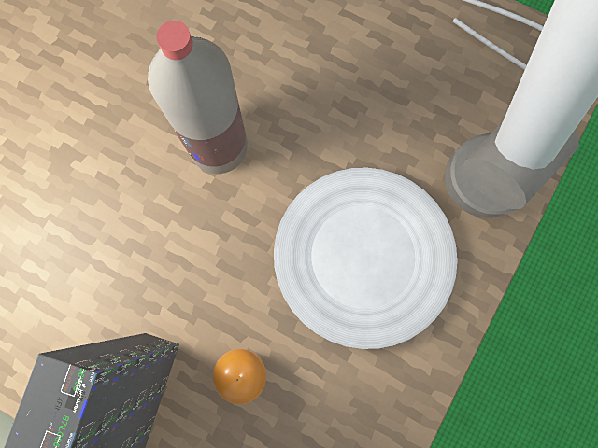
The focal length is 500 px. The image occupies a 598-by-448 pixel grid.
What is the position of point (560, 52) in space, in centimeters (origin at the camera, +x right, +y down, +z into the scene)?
(20.9, -13.8, 42.3)

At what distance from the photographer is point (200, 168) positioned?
2.435 feet

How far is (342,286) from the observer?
0.717 metres

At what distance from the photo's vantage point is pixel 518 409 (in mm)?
1522

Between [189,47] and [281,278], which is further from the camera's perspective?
[281,278]

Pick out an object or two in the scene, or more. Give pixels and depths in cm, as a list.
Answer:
- bottle (198, 98): 49.9 cm
- plate (365, 258): 72.5 cm

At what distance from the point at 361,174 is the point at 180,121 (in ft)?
0.967

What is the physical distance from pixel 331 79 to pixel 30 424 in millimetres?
600

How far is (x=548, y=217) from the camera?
63.68 inches

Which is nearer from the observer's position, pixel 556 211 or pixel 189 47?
pixel 189 47

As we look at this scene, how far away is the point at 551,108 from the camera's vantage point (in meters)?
0.484

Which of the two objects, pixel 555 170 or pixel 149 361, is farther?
pixel 555 170

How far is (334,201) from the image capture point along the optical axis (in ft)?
2.401

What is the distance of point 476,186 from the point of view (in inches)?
26.63

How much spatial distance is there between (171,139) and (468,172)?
1.382ft

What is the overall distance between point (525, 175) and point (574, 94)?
15.1cm

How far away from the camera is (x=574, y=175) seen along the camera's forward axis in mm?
1641

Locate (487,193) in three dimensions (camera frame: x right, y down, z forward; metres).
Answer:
(0.241, -0.039, 0.670)
